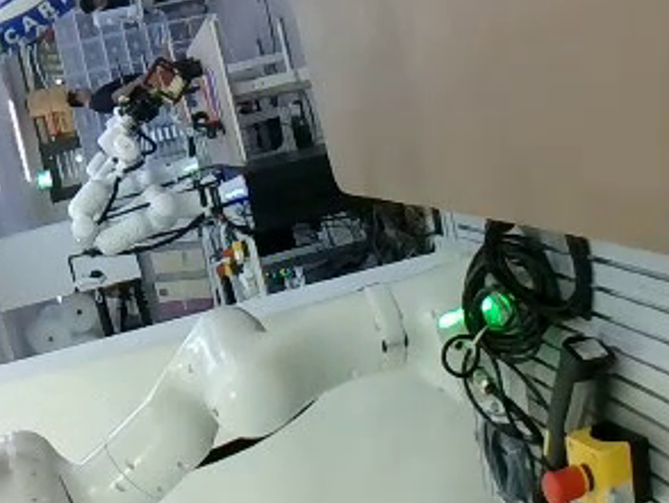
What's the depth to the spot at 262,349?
96.5 centimetres

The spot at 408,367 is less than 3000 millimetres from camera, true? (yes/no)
yes

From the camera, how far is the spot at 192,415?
93.6 centimetres

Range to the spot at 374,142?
104.2 centimetres

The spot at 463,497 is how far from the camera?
217.6 centimetres

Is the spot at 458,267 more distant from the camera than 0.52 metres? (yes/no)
yes

